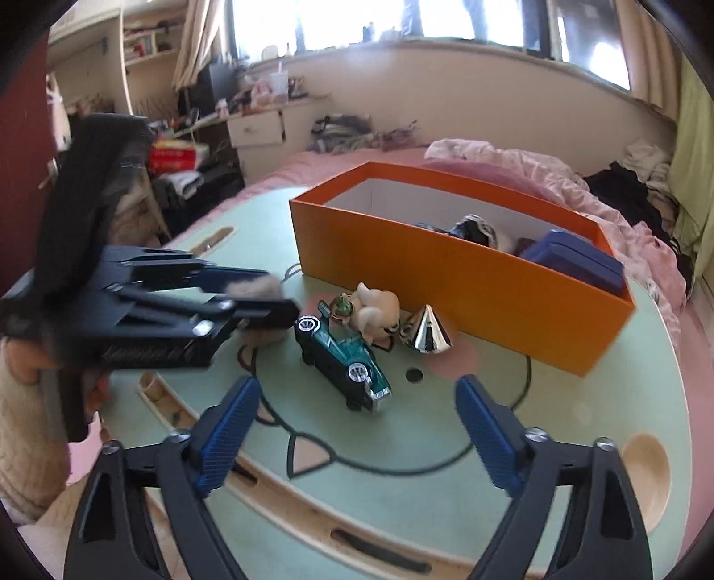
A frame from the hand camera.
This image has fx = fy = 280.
the cluttered desk at (258, 115) depth estimate:
100 centimetres
the small plush dog keychain at (375, 308) depth estimate:
15 centimetres
the blue case at (575, 261) depth estimate:
12 centimetres
the orange box at (446, 276) depth estimate:
16 centimetres
the teal toy car at (344, 357) depth estimate:
13 centimetres
the crumpled quilt at (535, 164) depth estimate:
53 centimetres
Euclidean the cluttered desk at (258, 115)–the crumpled quilt at (535, 164):
115 centimetres
